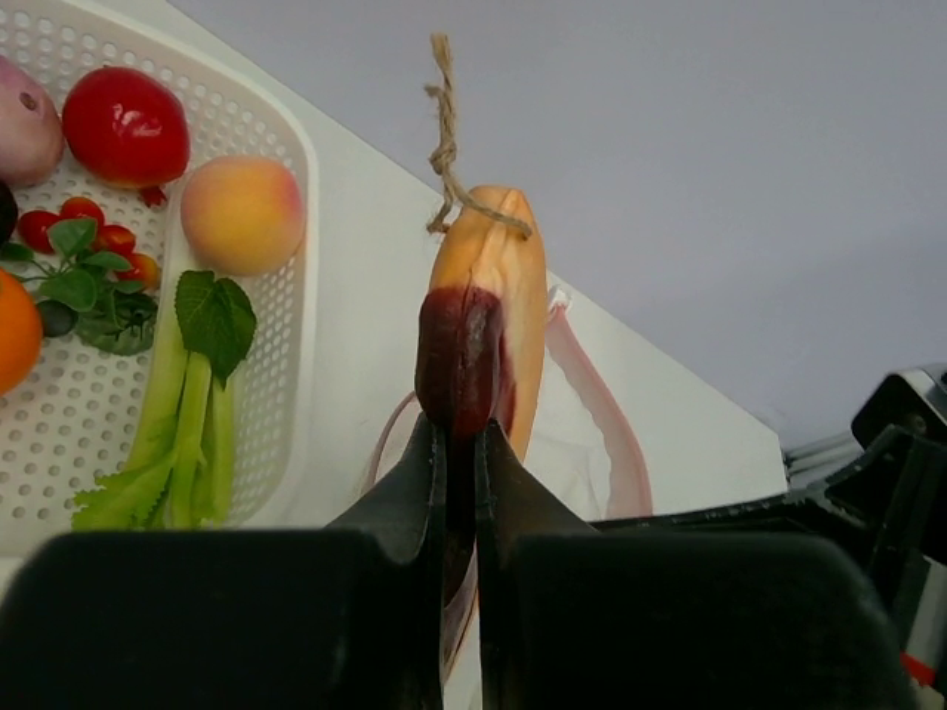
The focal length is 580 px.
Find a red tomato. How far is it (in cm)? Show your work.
Position in the image: (34, 222)
Edges: (33, 249), (41, 210)
Span in pixels = sqrt((41 - 33)^2 + (249 - 210)^2) = 40 px
Actual span: about 2.5 cm
Distance = focal length * actual span / span in pixels = 580 * 2.5 / 40 = 36.2 cm
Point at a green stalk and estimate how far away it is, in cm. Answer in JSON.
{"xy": [193, 413], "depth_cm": 33.6}
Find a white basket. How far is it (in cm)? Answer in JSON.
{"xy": [70, 417], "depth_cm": 33.2}
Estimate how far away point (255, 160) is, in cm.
35.4
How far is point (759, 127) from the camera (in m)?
0.527
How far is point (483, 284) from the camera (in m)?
0.132
